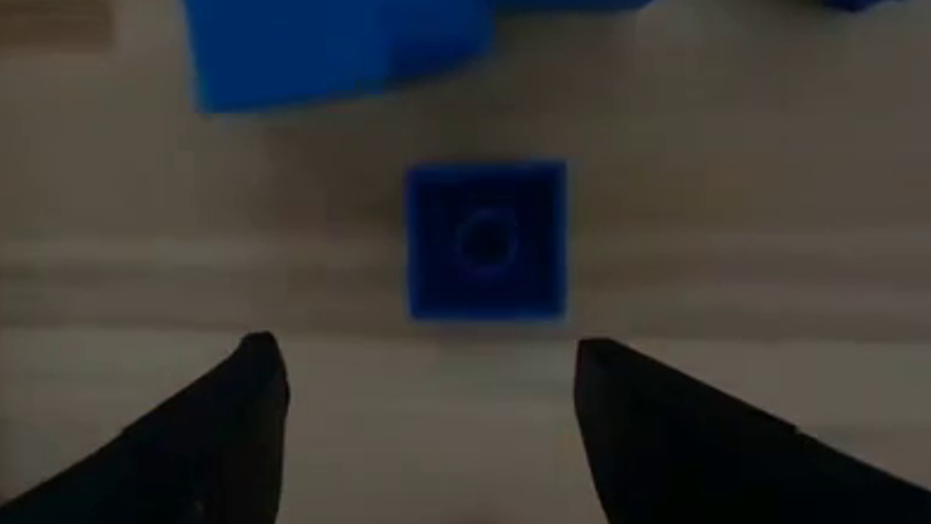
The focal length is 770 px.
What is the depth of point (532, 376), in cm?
18.0
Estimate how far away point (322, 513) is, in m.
0.192
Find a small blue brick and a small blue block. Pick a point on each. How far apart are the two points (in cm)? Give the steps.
Small blue brick: pixel (324, 15), depth ≈ 14.5 cm
Small blue block: pixel (487, 211), depth ≈ 15.2 cm
Gap in the image plane ≈ 4.9 cm
Depth gap = 15.2 − 14.5 = 0.7 cm
Straight-line distance = √(gap in the image plane² + depth gap²) = √(4.9² + 0.7²) = 4.9 cm
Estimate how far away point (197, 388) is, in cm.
8.6
